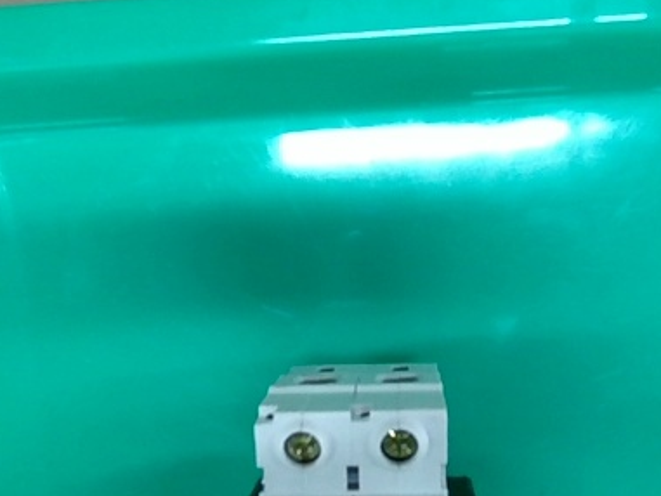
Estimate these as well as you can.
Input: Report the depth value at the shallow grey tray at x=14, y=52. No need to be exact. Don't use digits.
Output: No shallow grey tray visible.
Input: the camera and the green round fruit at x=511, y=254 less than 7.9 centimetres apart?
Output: No green round fruit in view.
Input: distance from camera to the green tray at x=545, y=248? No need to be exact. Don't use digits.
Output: Eighteen centimetres.
